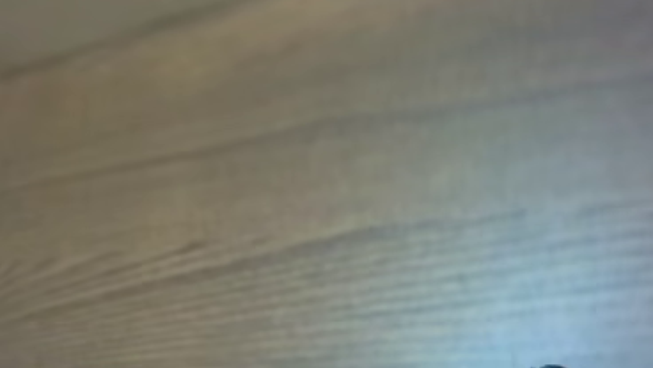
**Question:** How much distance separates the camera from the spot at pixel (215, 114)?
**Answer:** Around 545 mm.

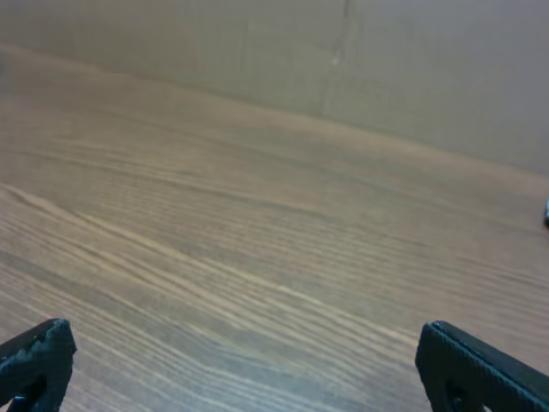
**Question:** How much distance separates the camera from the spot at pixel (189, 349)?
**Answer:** Around 262 mm.

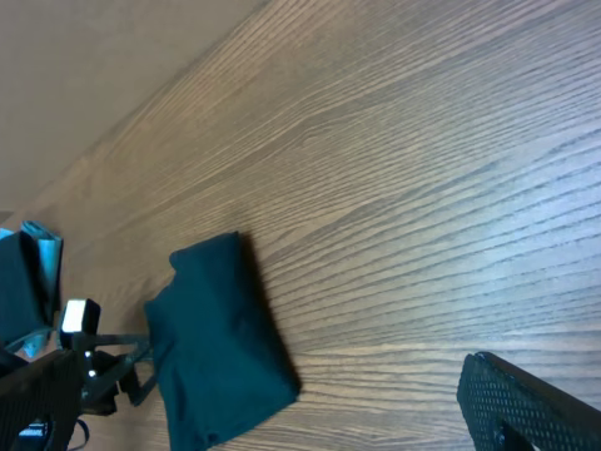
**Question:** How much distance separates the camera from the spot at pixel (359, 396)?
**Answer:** Around 358 mm.

